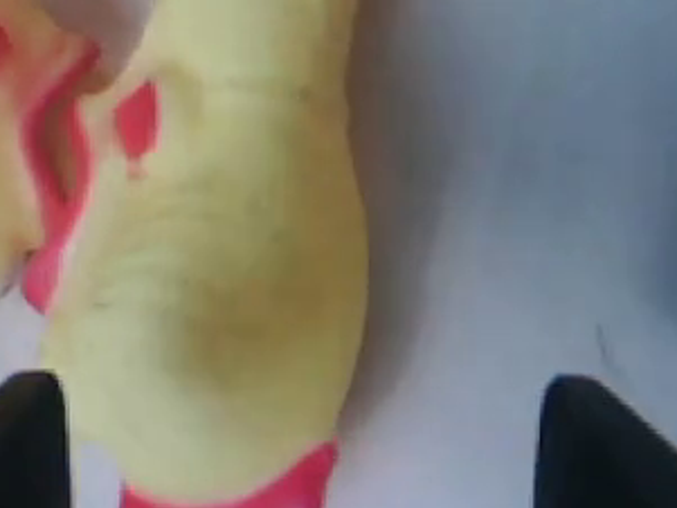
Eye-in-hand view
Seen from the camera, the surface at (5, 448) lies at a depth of 3.8 inches.
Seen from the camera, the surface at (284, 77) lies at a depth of 5.9 inches.
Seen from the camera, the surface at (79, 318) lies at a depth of 5.9 inches.
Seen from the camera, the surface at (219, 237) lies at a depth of 5.6 inches.
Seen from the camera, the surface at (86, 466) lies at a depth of 7.3 inches.
